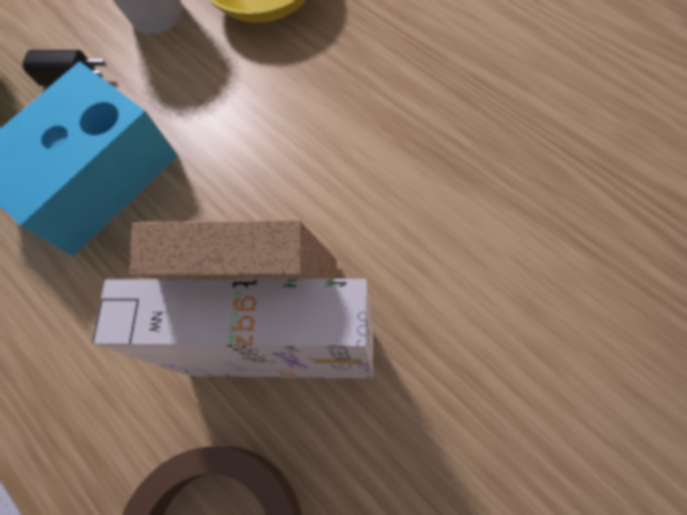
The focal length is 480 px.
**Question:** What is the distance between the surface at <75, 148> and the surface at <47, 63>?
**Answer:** 12.9 centimetres

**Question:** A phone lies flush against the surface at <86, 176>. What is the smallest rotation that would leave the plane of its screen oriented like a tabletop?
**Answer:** 89 deg

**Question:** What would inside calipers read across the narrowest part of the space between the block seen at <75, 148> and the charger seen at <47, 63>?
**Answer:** 2.9 centimetres

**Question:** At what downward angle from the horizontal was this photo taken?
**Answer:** 68 deg

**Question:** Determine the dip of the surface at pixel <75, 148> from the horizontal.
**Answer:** 0 deg

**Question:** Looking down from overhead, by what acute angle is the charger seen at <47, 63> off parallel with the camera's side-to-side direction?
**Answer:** 4 deg

